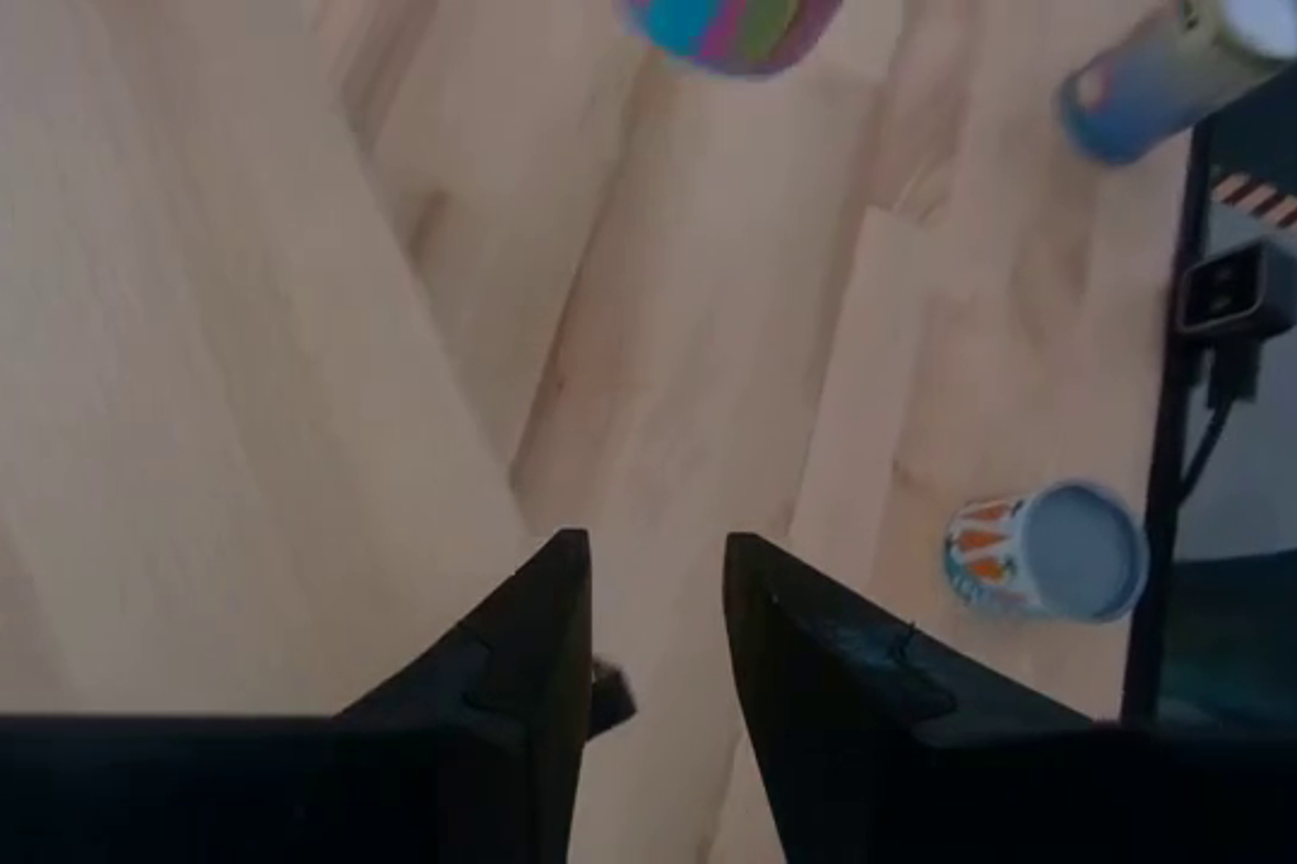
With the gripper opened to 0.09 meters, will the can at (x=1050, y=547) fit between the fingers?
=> Yes
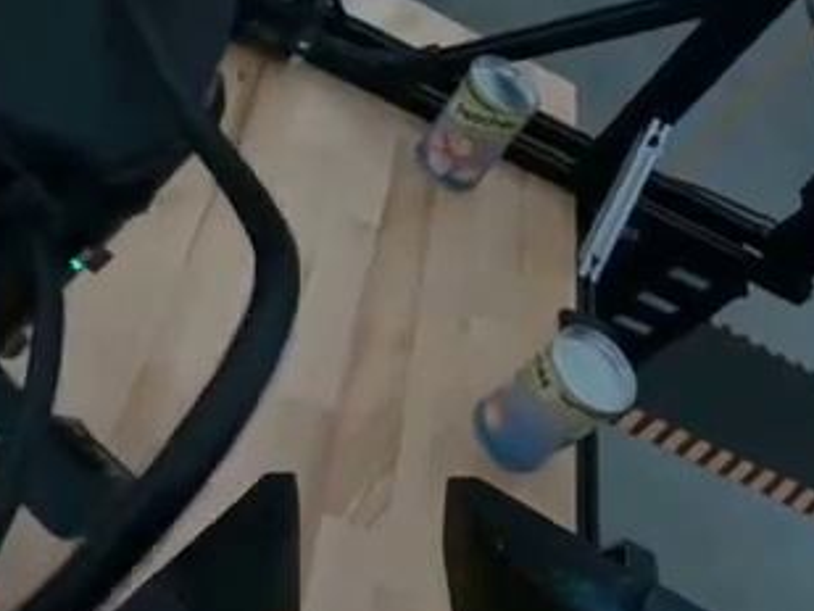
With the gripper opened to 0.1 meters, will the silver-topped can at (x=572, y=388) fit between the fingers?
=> Yes
